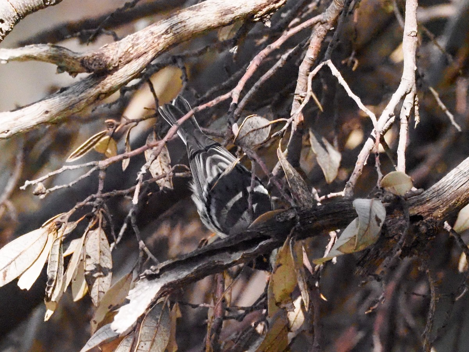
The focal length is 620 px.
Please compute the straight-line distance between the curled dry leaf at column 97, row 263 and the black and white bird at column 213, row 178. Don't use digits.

thirteen centimetres

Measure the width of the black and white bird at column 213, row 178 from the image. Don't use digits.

four centimetres

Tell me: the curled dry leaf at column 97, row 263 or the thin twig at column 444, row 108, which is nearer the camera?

the curled dry leaf

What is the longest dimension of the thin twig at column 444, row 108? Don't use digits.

four centimetres

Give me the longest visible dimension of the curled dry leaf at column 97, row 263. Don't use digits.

five centimetres

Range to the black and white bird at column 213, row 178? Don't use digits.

forty-nine centimetres

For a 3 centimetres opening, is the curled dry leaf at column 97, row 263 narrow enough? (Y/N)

Y

